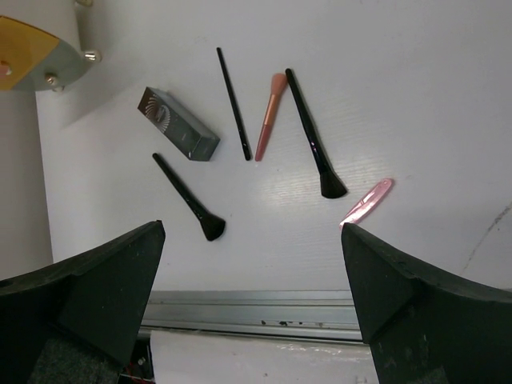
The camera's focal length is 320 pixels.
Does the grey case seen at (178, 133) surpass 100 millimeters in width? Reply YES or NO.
NO
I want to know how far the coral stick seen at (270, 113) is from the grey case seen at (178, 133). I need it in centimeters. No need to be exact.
14 centimeters
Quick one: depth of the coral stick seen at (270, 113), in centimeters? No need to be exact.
41 centimeters or so.
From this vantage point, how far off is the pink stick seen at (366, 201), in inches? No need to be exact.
I'd say 14 inches.
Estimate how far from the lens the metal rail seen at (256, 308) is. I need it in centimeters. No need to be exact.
Around 45 centimeters.
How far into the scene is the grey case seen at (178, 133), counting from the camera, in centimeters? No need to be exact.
About 45 centimeters from the camera.
